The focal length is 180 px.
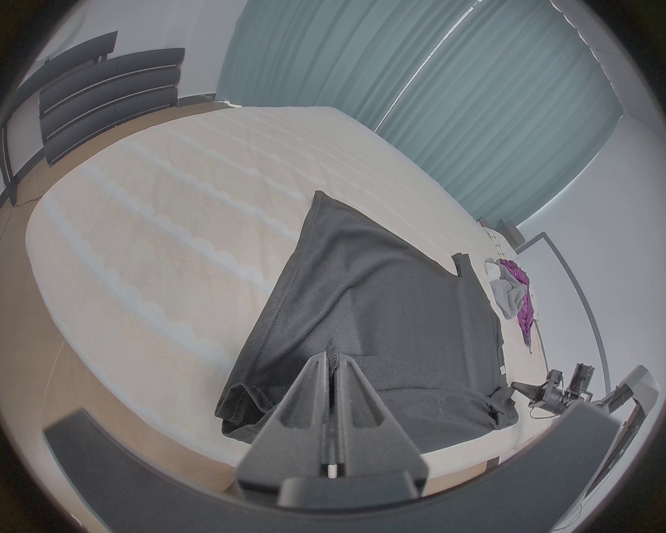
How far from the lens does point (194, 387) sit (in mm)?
98

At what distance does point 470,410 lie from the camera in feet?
0.60

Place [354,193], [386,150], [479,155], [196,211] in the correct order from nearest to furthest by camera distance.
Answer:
[196,211] < [354,193] < [386,150] < [479,155]

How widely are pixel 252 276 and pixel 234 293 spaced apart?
0.081ft

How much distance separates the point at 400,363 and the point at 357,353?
0.197 feet

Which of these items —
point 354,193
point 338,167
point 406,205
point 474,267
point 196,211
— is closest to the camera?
point 196,211

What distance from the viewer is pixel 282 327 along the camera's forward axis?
6.10 inches

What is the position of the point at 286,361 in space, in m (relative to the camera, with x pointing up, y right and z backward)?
(-0.082, -0.039, -0.142)

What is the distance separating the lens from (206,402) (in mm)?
97

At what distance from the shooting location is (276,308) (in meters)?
0.16

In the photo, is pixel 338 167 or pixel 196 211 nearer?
pixel 196 211

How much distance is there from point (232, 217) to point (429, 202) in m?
0.69

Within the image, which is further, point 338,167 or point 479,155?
point 479,155

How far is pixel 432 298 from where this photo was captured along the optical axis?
0.29m

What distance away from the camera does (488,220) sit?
145.9cm

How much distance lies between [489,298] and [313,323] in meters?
0.61

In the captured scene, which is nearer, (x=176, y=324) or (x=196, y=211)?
(x=176, y=324)

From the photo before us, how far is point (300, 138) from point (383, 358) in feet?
1.65

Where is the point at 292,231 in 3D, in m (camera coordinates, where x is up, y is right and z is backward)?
(0.045, -0.050, -0.223)

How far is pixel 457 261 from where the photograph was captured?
1.392ft

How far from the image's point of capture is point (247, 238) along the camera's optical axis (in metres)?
0.19

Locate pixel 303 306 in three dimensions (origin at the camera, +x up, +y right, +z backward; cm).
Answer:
(-3.9, -2.8, -17.4)

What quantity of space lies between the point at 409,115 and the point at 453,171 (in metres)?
0.60
